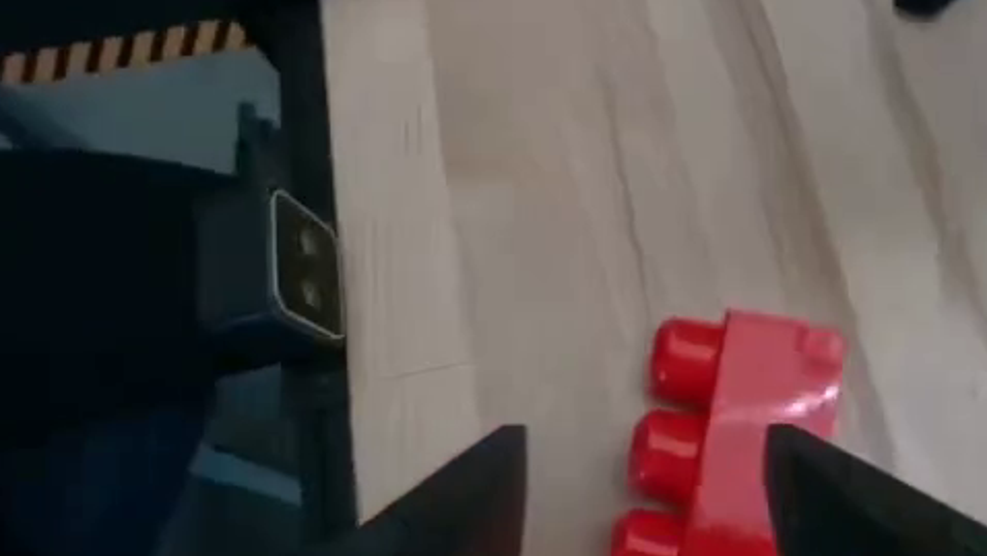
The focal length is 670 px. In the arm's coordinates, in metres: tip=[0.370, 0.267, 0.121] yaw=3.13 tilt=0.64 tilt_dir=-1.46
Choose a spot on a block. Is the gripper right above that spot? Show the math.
Block: pixel (731, 472)
Where the gripper would land: (644, 481)
Gap right in the image: about 0.026 m
Gap up in the image: about 0.002 m
Image right, in the arm's axes = (cos(yaw), sin(yaw)) = (cos(3.13), sin(3.13)) = (-1.000, 0.012)
Image up, in the arm's axes = (-sin(yaw), cos(yaw)) = (-0.012, -1.000)
Move = gap right * image right + gap up * image up = 0.026 * (-1.000, 0.012) + 0.002 * (-0.012, -1.000) = (-0.026, -0.002) m
Target = tip + move = (0.370, 0.267) + (-0.026, -0.002) = (0.344, 0.265) m
Length of the move = sqrt((-0.026)^2 + (-0.002)^2) = 0.026 m
Lined up (within 0.02 m)? 0.026 >= 0.02, so no
